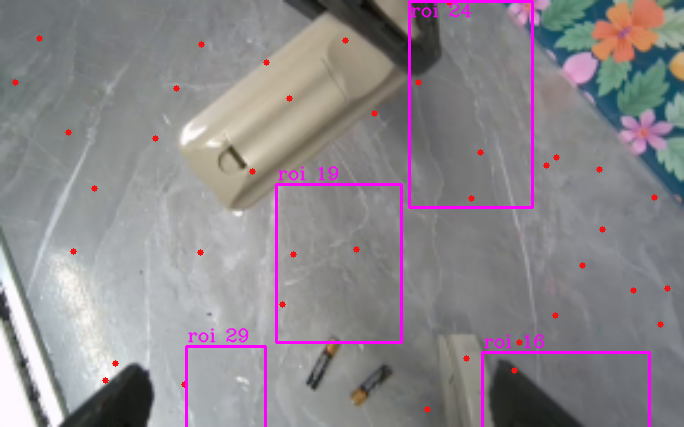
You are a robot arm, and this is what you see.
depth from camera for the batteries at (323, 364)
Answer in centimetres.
32.4

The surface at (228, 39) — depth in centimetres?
41.0

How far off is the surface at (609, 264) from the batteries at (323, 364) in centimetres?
36.6

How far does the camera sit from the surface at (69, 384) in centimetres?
27.8

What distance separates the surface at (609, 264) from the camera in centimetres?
44.4

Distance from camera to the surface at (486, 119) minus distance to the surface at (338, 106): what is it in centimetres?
30.8

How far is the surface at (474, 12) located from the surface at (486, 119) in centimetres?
18.4

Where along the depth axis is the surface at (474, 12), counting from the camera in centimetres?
52.7

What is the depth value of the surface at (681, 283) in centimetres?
46.1

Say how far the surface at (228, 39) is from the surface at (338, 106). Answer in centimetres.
33.0

